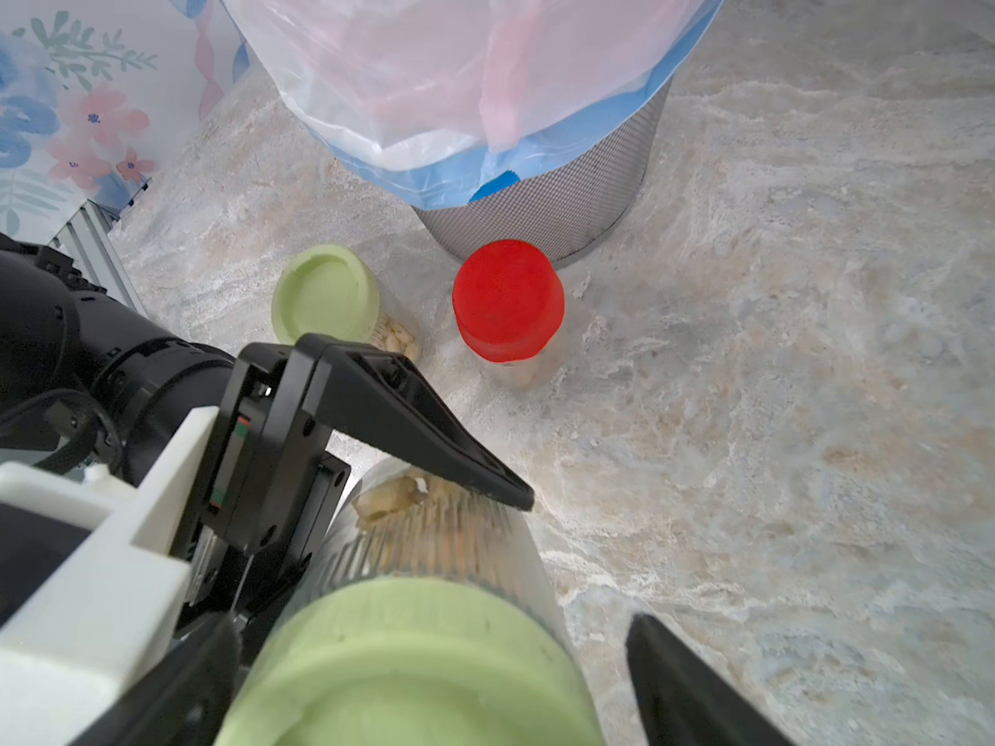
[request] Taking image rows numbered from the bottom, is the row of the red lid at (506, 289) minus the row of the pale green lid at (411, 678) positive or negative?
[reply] Positive.
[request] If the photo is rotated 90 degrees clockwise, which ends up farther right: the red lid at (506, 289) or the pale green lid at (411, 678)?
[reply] The red lid.
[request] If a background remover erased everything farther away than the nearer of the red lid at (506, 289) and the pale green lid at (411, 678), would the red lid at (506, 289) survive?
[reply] No.
